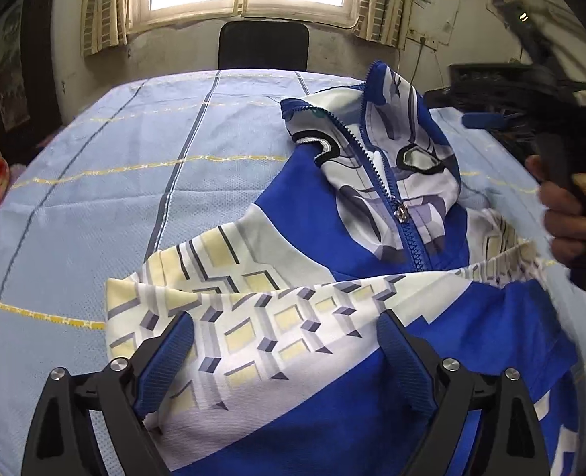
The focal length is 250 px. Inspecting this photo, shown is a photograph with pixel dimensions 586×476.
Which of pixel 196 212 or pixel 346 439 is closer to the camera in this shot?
pixel 346 439

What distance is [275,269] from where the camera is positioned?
0.428ft

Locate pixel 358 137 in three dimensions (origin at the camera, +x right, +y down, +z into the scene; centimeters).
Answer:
(7.9, -12.1, 27.1)

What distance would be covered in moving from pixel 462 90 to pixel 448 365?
178 mm

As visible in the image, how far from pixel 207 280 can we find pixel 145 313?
3.6 centimetres

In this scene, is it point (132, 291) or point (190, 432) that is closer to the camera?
point (190, 432)

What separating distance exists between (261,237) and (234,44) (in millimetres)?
1184

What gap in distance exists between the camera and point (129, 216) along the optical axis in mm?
157

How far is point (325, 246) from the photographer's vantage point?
14.5 centimetres

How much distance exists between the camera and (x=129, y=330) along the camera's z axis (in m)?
0.092

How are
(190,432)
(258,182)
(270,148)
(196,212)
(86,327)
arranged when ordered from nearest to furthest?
(190,432), (86,327), (196,212), (258,182), (270,148)

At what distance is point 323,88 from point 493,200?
1.122 ft

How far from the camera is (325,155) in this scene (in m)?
0.190

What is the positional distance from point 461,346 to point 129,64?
1.501 meters

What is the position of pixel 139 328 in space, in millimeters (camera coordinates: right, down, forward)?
(-71, 42, 94)

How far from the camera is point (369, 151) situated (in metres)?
0.247

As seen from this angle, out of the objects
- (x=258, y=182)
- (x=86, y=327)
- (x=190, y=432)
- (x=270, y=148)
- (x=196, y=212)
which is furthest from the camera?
(x=270, y=148)

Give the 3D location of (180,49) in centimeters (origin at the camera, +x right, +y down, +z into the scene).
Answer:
(-53.4, -92.8, 85.1)

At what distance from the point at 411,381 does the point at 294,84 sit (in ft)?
1.538

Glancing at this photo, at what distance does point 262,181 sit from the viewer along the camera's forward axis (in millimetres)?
196

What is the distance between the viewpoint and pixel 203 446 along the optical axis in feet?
0.218

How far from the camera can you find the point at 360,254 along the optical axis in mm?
142

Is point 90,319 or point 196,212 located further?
point 196,212
